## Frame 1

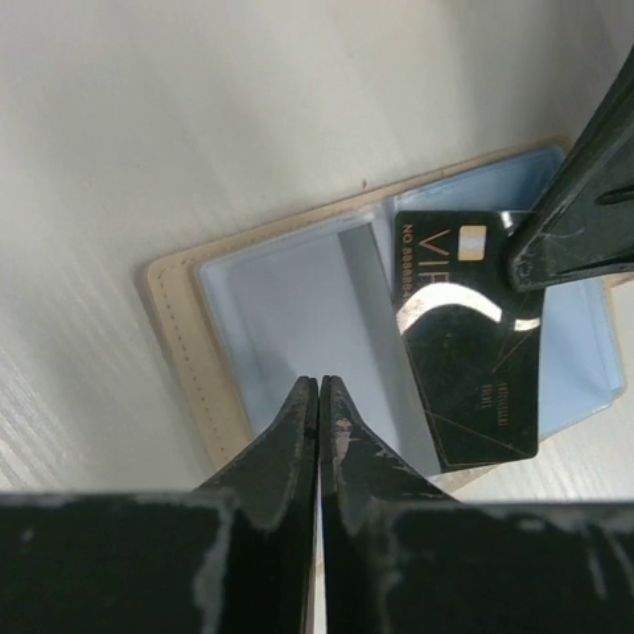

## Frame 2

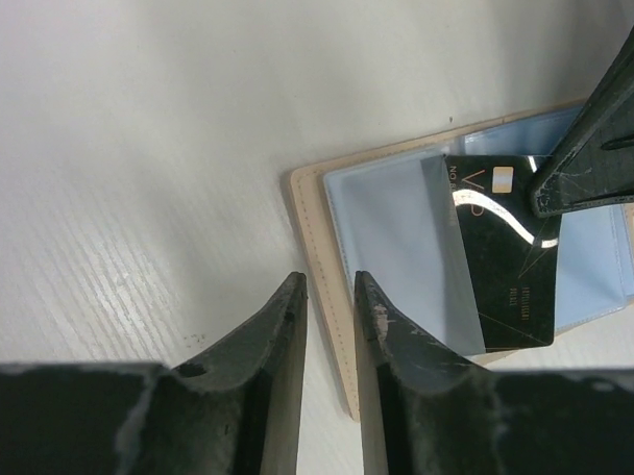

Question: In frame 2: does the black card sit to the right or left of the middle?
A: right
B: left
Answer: A

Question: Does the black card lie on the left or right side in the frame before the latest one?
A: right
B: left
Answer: A

